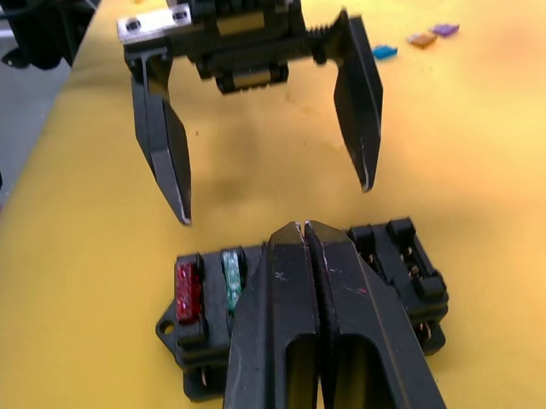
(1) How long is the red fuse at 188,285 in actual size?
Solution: 0.9 inches
